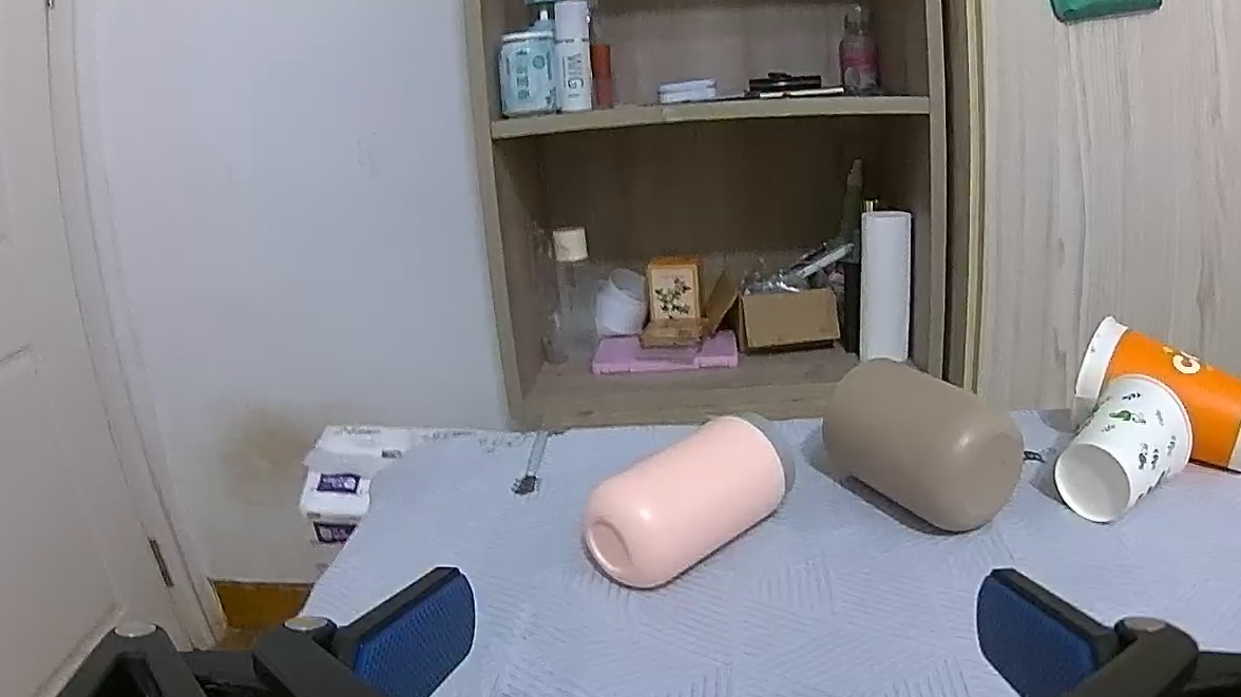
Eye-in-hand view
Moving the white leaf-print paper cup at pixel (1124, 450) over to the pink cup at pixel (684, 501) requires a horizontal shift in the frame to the left.
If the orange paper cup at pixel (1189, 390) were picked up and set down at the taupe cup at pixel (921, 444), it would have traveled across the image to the left.
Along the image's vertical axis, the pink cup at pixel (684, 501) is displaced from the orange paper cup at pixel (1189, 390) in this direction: down.
